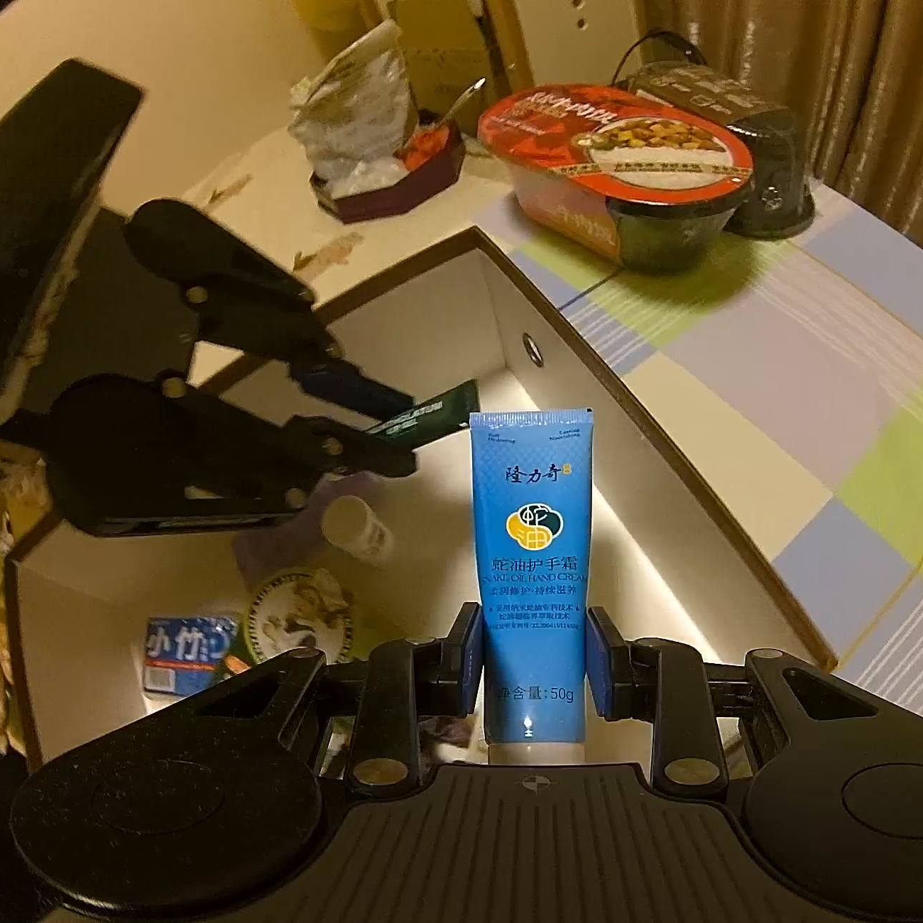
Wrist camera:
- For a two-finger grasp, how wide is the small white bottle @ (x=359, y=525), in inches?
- 1.0 in
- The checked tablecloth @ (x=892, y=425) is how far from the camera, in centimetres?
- 29.0 cm
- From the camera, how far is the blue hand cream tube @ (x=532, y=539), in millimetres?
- 150 mm
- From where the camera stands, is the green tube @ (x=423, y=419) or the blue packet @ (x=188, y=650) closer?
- the green tube
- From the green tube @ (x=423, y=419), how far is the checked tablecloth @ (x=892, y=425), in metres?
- 0.290 m
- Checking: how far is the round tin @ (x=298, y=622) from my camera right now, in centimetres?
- 25.7 cm
